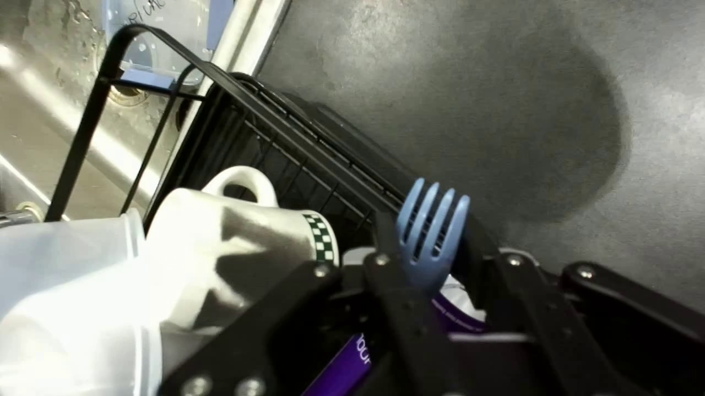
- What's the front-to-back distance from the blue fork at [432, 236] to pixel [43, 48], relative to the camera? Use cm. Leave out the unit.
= 43.9
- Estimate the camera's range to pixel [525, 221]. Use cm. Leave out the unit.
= 26.8
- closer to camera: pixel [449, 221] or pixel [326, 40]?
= pixel [449, 221]
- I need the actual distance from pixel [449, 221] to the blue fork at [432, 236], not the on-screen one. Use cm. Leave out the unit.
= 1.0
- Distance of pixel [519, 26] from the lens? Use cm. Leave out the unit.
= 25.3
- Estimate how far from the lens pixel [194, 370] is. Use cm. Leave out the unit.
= 8.2
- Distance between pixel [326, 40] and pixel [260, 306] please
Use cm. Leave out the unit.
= 24.9
